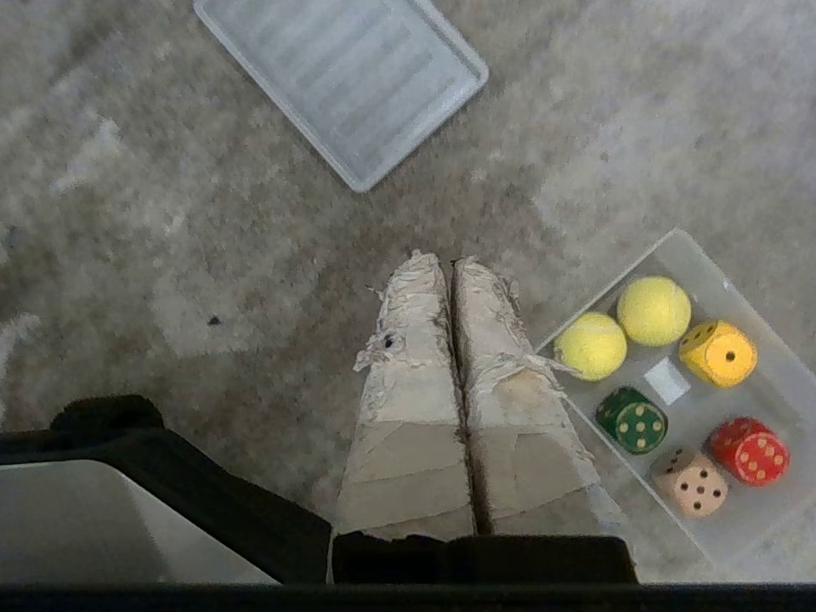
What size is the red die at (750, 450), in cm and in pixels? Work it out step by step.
True size ≈ 5.2 cm
Opposite edges: (730, 471), (770, 430)
Size in pixels = √((770 − 730)² + (471 − 430)²) = 57 px
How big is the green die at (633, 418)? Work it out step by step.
True size ≈ 4.8 cm
Opposite edges: (615, 439), (650, 401)
Size in pixels = √((650 − 615)² + (439 − 401)²) = 52 px
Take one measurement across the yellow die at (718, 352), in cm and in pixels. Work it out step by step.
True size ≈ 5.6 cm
Opposite edges: (696, 375), (740, 331)
Size in pixels = √((740 − 696)² + (375 − 331)²) = 62 px
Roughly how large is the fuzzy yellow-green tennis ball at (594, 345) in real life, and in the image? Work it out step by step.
True size ≈ 5.7 cm
Opposite edges: (571, 367), (617, 325)
Size in pixels = √((617 − 571)² + (367 − 325)²) = 62 px
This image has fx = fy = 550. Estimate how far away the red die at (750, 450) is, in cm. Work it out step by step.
Distance from the camera = focal length × true size ÷ size in pixels = 550 × 5.2 ÷ 57 = 50.2 cm
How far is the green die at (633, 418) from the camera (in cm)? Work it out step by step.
Distance from the camera = focal length × true size ÷ size in pixels = 550 × 4.8 ÷ 52 = 50.8 cm
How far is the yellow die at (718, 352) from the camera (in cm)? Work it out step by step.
Distance from the camera = focal length × true size ÷ size in pixels = 550 × 5.6 ÷ 62 = 49.7 cm
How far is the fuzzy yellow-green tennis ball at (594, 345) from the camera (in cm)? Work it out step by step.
Distance from the camera = focal length × true size ÷ size in pixels = 550 × 5.7 ÷ 62 = 50.6 cm
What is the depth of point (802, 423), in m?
0.520
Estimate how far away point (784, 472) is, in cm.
50.3
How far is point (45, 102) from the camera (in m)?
0.594
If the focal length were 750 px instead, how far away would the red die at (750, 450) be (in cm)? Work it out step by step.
Distance from the camera = focal length × true size ÷ size in pixels = 750 × 5.2 ÷ 57 = 68.4 cm
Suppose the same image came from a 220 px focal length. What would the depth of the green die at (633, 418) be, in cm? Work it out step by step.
Distance from the camera = focal length × true size ÷ size in pixels = 220 × 4.8 ÷ 52 = 20.3 cm
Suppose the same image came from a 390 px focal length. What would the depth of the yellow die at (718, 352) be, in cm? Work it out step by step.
Distance from the camera = focal length × true size ÷ size in pixels = 390 × 5.6 ÷ 62 = 35.2 cm
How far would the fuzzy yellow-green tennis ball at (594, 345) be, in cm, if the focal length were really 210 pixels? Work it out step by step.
Distance from the camera = focal length × true size ÷ size in pixels = 210 × 5.7 ÷ 62 = 19.3 cm
